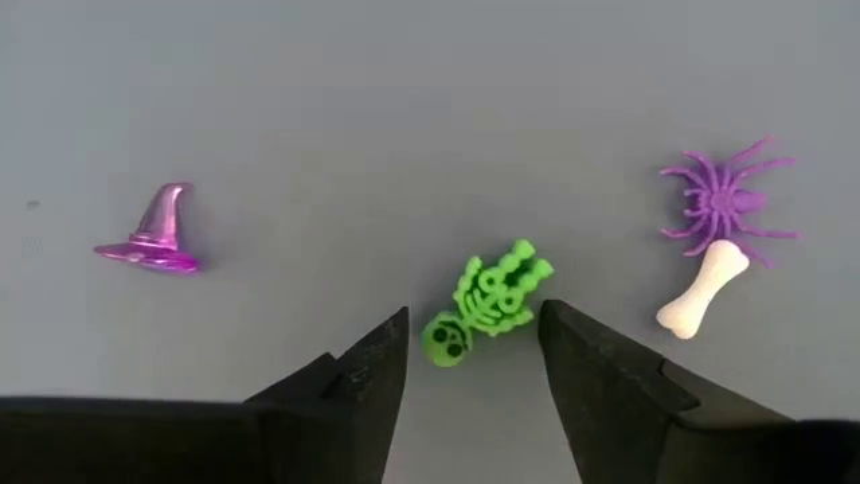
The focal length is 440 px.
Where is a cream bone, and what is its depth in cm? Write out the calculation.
Position in the image: (699, 288)
Edges: (671, 329), (737, 246)
Size in pixels = √((737 − 671)² + (329 − 246)²) = 106 px
True size ≈ 2.5 cm
Depth = focal length × true size / size in pixels = 440 × 2.5 / 106 = 10.4 cm
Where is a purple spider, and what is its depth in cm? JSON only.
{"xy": [726, 202], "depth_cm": 10.2}
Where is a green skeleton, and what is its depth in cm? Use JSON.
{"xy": [484, 303], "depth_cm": 9.7}
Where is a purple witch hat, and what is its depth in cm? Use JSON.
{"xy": [152, 238], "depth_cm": 10.9}
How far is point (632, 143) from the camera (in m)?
0.106
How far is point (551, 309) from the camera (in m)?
0.097
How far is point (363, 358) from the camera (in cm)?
7.3
